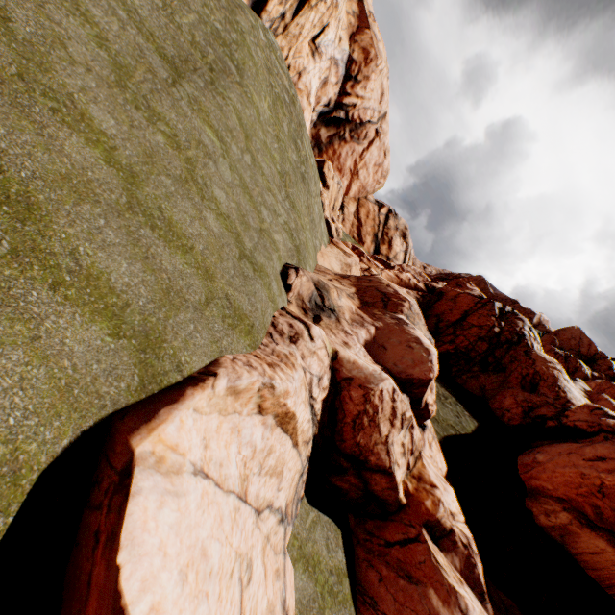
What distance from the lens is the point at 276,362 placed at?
32.2 feet

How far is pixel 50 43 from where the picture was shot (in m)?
7.49

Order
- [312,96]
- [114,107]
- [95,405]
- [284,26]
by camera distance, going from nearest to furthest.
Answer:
[95,405] → [114,107] → [284,26] → [312,96]

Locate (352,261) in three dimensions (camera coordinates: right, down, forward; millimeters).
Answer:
(4355, -4448, 29969)

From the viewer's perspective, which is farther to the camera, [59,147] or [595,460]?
[595,460]

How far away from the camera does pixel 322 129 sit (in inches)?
1874

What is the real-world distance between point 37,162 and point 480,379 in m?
37.5

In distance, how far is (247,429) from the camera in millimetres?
7938

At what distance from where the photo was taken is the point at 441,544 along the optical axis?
12906 millimetres

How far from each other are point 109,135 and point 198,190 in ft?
9.68

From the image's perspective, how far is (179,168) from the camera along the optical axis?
32.8ft

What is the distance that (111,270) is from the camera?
6523mm

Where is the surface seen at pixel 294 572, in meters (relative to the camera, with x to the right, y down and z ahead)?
(-0.40, 8.13, 9.44)

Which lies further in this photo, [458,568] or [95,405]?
[458,568]

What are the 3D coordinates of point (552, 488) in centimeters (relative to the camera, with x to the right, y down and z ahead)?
(1569, 1162, 1973)

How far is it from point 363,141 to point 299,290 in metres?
46.4

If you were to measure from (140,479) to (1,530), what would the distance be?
1.55 m

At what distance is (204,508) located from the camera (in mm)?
5582

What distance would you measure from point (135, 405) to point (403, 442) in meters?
11.8

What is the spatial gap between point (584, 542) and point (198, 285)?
24.3 meters

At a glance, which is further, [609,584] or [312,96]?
[312,96]

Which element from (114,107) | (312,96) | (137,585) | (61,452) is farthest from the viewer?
(312,96)

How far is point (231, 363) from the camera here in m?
8.16
